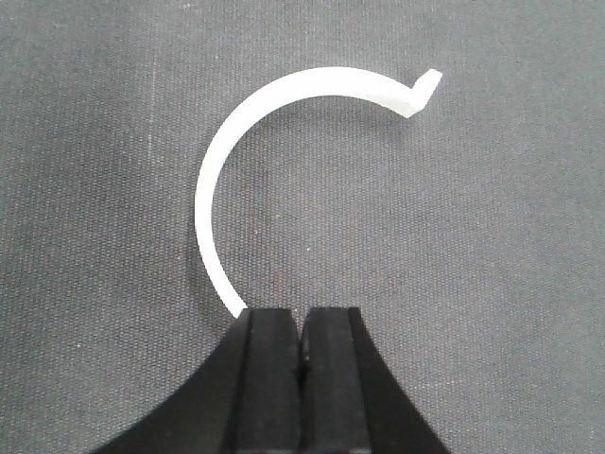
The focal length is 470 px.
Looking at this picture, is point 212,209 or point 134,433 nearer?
point 134,433

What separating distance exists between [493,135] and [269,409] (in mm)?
251

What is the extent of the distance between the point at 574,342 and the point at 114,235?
0.26m

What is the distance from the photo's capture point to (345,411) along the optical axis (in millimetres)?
73

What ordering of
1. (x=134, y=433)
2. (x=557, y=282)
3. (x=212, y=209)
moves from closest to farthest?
1. (x=134, y=433)
2. (x=212, y=209)
3. (x=557, y=282)

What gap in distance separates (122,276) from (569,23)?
1.021 ft

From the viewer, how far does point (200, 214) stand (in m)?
0.23

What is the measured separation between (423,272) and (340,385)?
19.0 cm

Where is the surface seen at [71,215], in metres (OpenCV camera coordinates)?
(-0.111, 0.004, 0.235)

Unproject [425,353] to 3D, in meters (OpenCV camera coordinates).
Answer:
(0.071, 0.078, 0.251)

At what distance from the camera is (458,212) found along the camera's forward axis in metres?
0.27

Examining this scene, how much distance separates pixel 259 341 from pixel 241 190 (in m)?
0.16

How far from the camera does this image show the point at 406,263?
258 millimetres

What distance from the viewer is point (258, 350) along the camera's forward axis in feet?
0.29

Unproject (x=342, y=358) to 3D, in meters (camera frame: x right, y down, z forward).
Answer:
(0.009, 0.028, 0.087)

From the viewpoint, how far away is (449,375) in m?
0.25

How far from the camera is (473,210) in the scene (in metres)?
0.27

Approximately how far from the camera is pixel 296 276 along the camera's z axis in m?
0.25

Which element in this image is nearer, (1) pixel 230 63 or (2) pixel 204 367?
(2) pixel 204 367

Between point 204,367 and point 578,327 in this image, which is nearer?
point 204,367

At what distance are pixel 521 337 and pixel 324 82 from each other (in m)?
0.18

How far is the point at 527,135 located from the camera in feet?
0.93

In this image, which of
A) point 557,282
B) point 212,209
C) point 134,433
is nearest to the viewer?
point 134,433
